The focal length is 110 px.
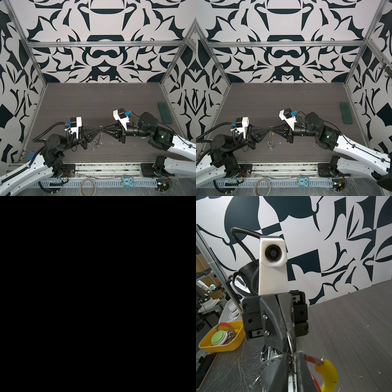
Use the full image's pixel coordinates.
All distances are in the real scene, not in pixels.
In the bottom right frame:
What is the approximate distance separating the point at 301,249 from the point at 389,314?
0.52 m

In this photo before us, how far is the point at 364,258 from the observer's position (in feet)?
2.21

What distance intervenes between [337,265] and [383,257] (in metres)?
0.29

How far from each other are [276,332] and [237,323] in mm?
664

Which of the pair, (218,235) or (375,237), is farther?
(375,237)

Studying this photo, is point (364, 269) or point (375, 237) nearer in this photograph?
point (375, 237)

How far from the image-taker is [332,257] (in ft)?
2.14

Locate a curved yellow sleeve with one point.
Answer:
(327, 372)

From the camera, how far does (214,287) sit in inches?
39.89

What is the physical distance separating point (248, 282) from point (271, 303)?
0.11 metres

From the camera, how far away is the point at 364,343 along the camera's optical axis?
42.9 centimetres

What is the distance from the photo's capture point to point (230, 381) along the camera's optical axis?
17.77 inches

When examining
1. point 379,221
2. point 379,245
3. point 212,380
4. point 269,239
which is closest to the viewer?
point 269,239

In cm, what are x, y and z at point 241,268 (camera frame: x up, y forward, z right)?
(4.8, 22.6, -10.8)

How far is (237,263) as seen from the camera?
603mm

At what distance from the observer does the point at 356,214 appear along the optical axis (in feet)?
1.85

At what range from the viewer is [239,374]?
18.27 inches

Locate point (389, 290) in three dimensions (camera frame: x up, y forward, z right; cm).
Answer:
(1.9, 61.6, 52.9)
